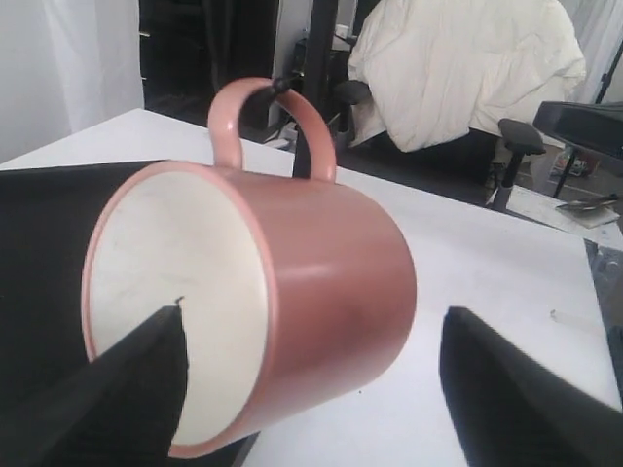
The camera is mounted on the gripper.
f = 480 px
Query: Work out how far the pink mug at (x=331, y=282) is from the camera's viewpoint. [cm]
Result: Roughly 13.4 cm.
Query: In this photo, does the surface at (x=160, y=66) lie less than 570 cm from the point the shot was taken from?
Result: Yes
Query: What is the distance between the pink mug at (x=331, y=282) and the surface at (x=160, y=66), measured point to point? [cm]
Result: Best guess: 273.7 cm.
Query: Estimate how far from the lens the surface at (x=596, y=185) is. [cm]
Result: Approximately 238.6 cm.
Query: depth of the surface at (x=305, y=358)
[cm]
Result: That's 12.6 cm.
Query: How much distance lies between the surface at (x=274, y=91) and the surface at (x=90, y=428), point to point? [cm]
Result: Just about 10.3 cm.
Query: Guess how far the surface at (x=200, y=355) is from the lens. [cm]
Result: Roughly 12.9 cm from the viewpoint.
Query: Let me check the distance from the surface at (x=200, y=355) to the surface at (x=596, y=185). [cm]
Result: roughly 268.1 cm
